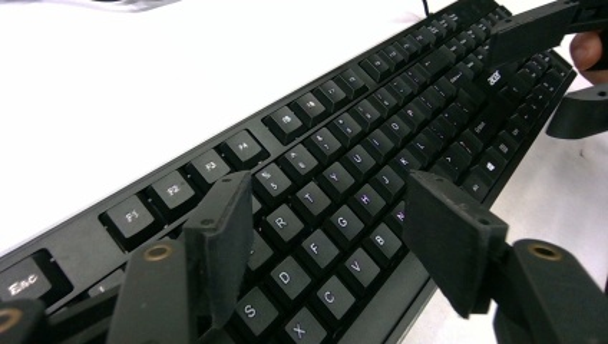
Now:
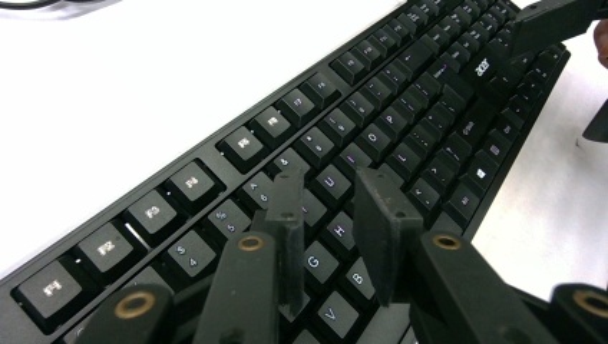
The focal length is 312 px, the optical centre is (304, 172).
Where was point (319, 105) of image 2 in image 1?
[349, 95]
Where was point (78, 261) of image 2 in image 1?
[149, 199]
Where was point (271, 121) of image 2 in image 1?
[309, 104]
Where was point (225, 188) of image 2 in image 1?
[269, 155]
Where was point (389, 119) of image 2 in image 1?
[409, 113]
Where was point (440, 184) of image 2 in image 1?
[454, 171]
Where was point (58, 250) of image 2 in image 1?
[134, 188]
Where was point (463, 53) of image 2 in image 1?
[477, 64]
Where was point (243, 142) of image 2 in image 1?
[285, 119]
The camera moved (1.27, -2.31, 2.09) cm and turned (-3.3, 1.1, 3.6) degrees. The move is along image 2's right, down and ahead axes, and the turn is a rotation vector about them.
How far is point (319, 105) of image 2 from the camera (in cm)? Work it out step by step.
Match in image 1: (349, 95)
Lens distortion: small
Without the rotation = (349, 95) rotated by (3.3, -1.1, -3.6) degrees = (338, 73)
Parallax in y = 73 − 105 = -32 px
Pixels from centre = 73 − 172 = -99 px
Depth = (focal length × move down − pixels from centre × move ahead) ÷ parallax = (312 × (-2.31) − (-99) × 2.09) ÷ (-32) = (-720.72 − (-206.91)) ÷ (-32) = -513.81 ÷ (-32) = 16.1 cm
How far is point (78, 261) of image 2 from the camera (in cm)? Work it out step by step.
Match in image 1: (149, 199)
Lens distortion: small
Without the rotation = (149, 199) rotated by (3.3, -1.1, -3.6) degrees = (144, 191)
Parallax in y = 191 − 261 = -70 px
Pixels from centre = 191 − 172 = 19 px
Depth = (focal length × move down − pixels from centre × move ahead) ÷ parallax = (312 × (-2.31) − 19 × 2.09) ÷ (-70) = (-720.72 − 39.71) ÷ (-70) = -760.43 ÷ (-70) = 10.9 cm
